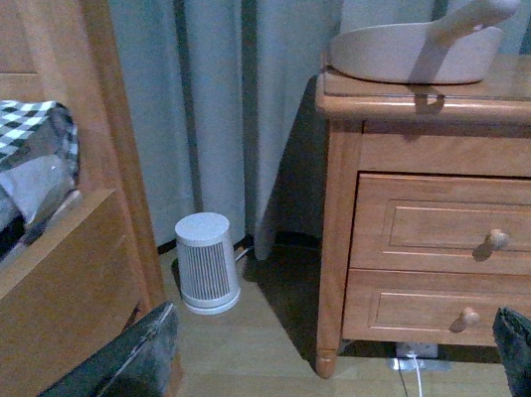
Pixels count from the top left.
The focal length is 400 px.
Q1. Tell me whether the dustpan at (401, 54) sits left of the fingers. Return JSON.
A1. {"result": false}

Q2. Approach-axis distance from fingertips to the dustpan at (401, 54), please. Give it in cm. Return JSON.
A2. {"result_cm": 41.6}

